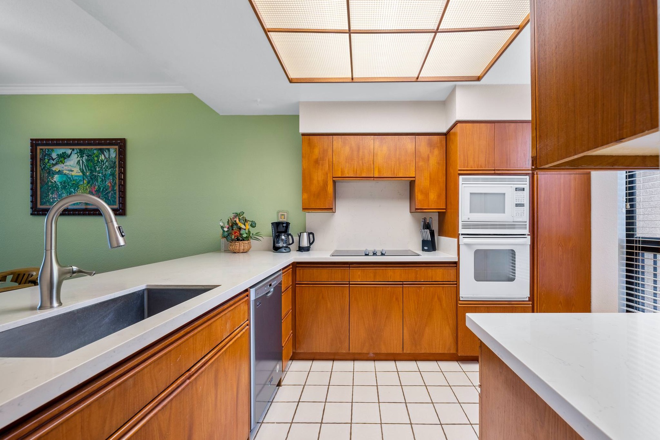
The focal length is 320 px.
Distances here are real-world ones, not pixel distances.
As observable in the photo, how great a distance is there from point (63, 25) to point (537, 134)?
10.7 ft

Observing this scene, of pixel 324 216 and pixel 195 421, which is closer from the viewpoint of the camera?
pixel 195 421

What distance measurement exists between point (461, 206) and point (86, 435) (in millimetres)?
2764

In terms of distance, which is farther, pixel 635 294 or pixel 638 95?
pixel 635 294

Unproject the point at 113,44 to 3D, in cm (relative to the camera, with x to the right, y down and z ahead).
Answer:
(-177, -144, 266)

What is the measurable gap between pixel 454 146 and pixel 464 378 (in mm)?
1913

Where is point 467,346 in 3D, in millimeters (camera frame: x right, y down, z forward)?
(1173, 1082, 2779)

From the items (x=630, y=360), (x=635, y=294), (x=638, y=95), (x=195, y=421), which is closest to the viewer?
(x=638, y=95)

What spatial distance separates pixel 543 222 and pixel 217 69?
9.51ft

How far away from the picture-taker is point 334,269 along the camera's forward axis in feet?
9.42

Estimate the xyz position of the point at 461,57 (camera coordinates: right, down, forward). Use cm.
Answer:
(96, -119, 237)

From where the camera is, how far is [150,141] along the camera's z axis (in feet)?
11.6

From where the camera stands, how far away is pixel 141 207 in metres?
3.53

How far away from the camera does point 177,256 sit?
11.7 ft

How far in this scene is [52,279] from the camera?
1112 millimetres

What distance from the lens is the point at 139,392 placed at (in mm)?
892

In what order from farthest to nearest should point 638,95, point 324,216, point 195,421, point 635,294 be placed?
point 324,216 > point 635,294 > point 195,421 > point 638,95

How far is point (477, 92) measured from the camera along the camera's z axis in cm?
277

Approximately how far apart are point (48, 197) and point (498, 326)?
14.4 feet

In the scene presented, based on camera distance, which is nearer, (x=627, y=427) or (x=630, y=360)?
(x=627, y=427)

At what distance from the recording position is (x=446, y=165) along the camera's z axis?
122 inches

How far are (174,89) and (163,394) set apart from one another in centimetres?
335

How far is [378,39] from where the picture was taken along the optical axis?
2.14 m
